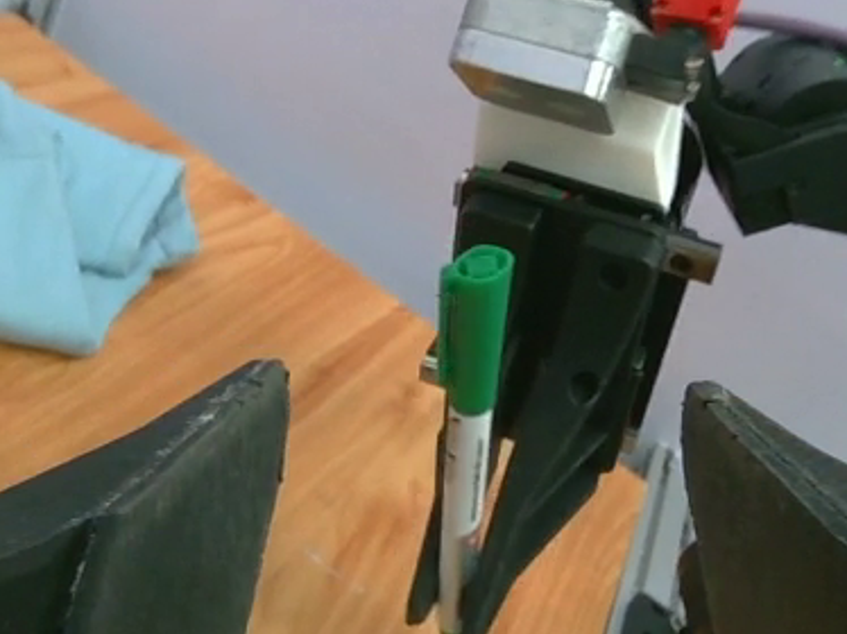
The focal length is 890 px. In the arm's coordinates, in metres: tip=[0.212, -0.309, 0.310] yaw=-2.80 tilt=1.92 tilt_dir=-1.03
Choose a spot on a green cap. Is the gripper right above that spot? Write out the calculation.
Green cap: pixel (478, 333)
Spot straight below the gripper: below the picture
Offset right in the picture ≈ 0.005 m
Offset up in the picture ≈ 0.040 m
Picture right, in the arm's axes = (cos(yaw), sin(yaw)) = (cos(-2.80), sin(-2.80)) = (-0.942, -0.335)
Picture up, in the arm's axes = (-sin(yaw), cos(yaw)) = (0.335, -0.942)
Move = offset right · picture right + offset up · picture up = 0.005 · (-0.942, -0.335) + 0.040 · (0.335, -0.942) = (0.009, -0.039) m
Goal = tip + move = (0.212, -0.309) + (0.009, -0.039) = (0.221, -0.348) m
Distance to move = √(0.009² + (-0.039)²) = 0.040 m
Lined up (within 0.02 m)? 0.040 ≥ 0.02, so no
